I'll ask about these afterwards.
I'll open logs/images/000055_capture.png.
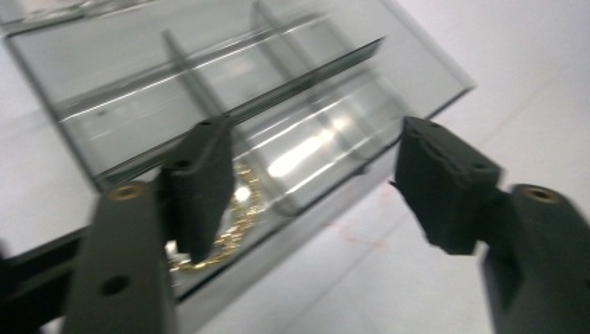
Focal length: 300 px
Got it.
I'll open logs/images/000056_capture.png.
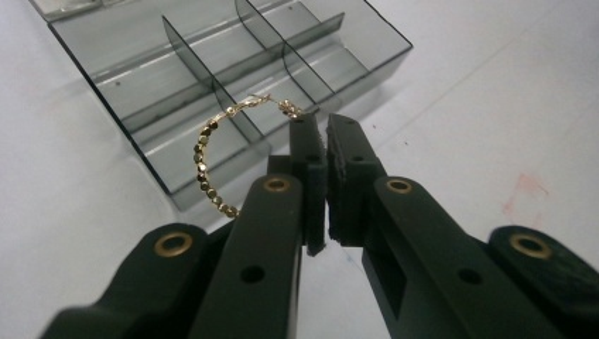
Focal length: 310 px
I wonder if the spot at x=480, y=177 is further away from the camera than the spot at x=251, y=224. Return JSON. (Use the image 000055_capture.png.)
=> {"estimate": false}
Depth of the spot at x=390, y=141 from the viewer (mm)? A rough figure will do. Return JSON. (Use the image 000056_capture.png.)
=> {"estimate_mm": 225}
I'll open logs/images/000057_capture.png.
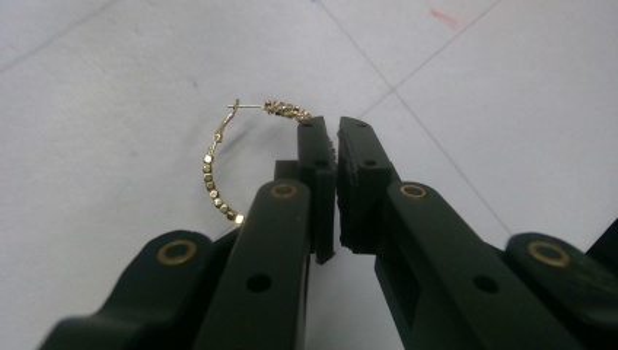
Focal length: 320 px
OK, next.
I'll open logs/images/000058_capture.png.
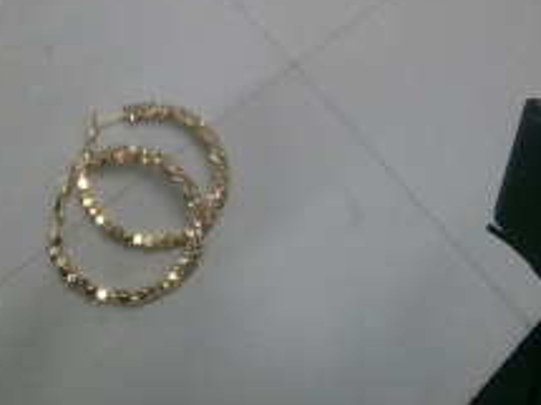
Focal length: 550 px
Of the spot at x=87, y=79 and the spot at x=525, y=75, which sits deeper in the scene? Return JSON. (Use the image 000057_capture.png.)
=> {"estimate": "spot at x=525, y=75"}
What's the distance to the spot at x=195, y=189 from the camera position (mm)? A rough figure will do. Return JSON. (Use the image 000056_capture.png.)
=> {"estimate_mm": 155}
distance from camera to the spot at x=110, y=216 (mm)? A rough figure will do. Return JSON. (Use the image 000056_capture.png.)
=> {"estimate_mm": 170}
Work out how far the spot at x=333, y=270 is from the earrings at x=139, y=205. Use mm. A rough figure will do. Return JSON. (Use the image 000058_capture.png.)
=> {"estimate_mm": 59}
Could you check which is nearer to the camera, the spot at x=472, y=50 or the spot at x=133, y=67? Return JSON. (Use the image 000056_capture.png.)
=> {"estimate": "spot at x=133, y=67"}
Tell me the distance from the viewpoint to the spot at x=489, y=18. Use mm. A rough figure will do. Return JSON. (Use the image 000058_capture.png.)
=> {"estimate_mm": 205}
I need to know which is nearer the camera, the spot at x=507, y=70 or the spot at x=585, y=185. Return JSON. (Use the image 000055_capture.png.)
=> {"estimate": "spot at x=585, y=185"}
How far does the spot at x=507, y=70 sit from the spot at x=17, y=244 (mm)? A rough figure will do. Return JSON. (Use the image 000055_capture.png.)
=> {"estimate_mm": 341}
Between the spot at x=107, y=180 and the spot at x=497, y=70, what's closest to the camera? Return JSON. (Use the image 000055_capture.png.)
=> {"estimate": "spot at x=107, y=180"}
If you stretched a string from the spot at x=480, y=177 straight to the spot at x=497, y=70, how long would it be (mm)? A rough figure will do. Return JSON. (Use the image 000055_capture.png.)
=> {"estimate_mm": 230}
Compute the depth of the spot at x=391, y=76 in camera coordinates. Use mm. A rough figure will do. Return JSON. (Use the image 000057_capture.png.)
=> {"estimate_mm": 132}
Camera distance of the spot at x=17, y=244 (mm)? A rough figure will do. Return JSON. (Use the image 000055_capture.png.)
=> {"estimate_mm": 126}
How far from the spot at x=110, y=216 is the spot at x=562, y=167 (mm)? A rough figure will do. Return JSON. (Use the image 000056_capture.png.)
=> {"estimate_mm": 331}
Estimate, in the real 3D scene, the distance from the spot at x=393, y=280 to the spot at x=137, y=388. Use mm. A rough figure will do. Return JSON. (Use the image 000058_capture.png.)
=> {"estimate_mm": 79}
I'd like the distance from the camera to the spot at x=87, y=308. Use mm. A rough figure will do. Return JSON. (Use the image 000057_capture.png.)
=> {"estimate_mm": 106}
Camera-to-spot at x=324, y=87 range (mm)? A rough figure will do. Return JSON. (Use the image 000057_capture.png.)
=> {"estimate_mm": 127}
